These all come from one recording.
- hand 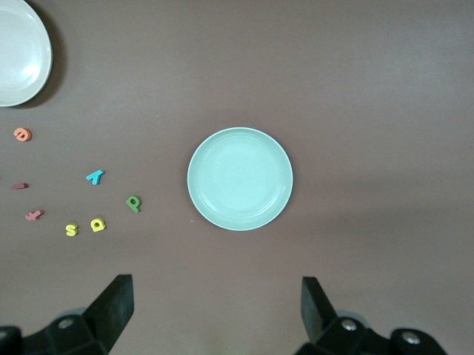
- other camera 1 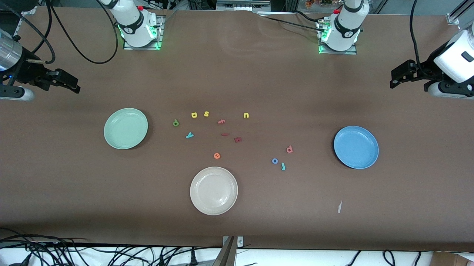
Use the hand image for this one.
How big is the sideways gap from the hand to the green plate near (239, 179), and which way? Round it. right 2 centimeters
